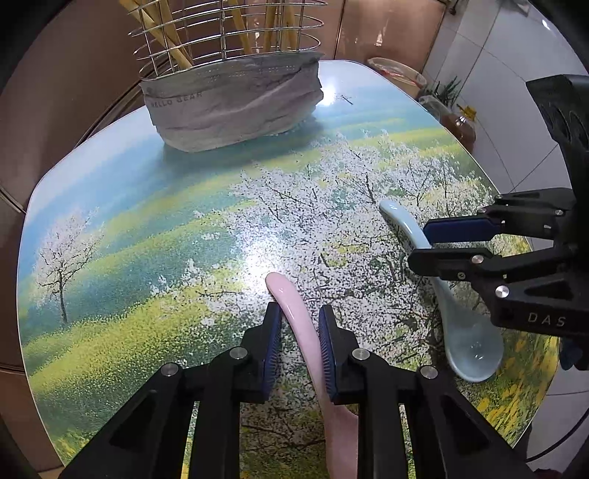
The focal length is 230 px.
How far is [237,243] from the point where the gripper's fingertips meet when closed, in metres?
0.057

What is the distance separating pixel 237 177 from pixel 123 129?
0.194 meters

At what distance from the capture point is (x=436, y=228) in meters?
0.142

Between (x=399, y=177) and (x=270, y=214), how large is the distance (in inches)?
4.63

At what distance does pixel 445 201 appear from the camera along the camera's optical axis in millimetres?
173

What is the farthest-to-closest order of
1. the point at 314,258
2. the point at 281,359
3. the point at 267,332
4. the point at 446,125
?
the point at 446,125
the point at 314,258
the point at 281,359
the point at 267,332

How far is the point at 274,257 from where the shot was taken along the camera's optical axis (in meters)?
0.141

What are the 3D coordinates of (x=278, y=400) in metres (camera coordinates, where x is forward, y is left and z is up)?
(0.109, 0.012, -0.085)

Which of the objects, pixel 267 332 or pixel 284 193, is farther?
pixel 284 193

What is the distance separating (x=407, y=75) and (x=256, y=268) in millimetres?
1038

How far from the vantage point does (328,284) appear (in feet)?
0.450

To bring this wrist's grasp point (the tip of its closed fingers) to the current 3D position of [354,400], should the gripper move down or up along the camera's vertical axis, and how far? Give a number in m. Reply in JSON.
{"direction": "down", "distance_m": 0.018}

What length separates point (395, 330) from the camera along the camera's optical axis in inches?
5.06

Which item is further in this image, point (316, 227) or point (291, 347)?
point (316, 227)

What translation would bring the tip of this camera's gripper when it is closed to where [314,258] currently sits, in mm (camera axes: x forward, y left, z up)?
(12, -10, 30)

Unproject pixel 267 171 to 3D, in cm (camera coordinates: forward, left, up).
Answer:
(16.7, 2.5, 6.2)

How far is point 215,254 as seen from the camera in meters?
0.139

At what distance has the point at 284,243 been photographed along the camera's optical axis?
0.476 feet

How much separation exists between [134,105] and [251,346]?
1.853ft

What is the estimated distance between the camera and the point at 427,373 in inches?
2.48

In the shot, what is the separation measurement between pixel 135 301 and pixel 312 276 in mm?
121

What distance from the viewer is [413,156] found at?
190mm

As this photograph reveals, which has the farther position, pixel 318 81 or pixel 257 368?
pixel 318 81

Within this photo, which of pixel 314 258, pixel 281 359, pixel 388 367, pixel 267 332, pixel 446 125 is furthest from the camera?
pixel 446 125

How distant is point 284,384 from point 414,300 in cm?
9.9

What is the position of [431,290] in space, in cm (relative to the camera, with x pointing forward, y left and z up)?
(14.0, -9.4, -2.8)

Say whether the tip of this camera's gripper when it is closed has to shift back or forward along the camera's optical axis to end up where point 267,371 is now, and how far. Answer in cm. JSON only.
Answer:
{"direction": "back", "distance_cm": 5.7}
